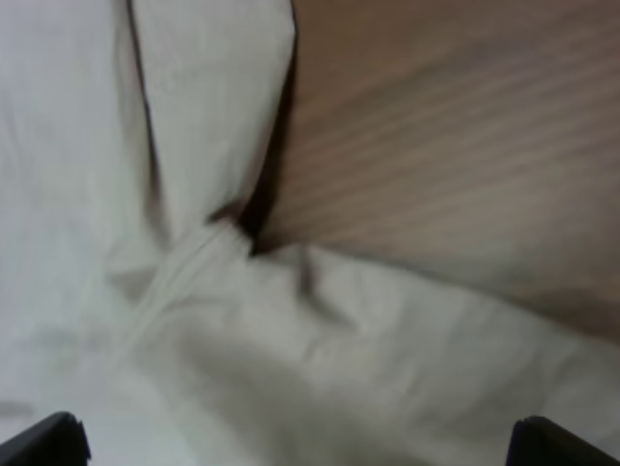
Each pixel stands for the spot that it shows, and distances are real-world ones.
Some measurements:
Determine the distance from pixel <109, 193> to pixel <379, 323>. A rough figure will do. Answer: 180 millimeters.
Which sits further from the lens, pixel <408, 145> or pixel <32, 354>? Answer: Pixel <32, 354>.
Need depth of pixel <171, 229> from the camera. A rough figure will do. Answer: 306 millimeters.
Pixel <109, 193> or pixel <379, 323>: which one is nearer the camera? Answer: Pixel <379, 323>.
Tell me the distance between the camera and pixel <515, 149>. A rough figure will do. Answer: 250 millimeters.
